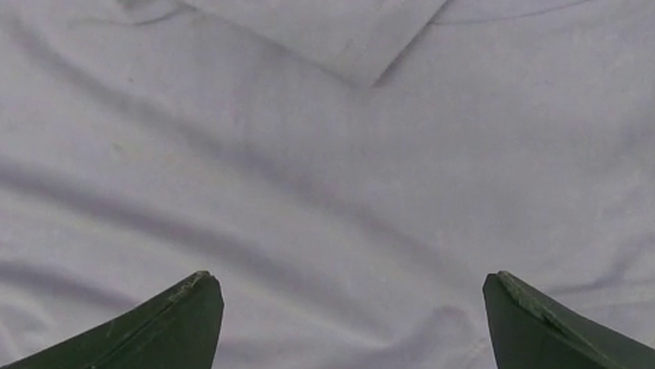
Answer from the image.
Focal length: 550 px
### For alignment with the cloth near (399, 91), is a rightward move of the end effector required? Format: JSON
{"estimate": true}

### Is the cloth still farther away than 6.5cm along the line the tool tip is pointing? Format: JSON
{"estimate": true}

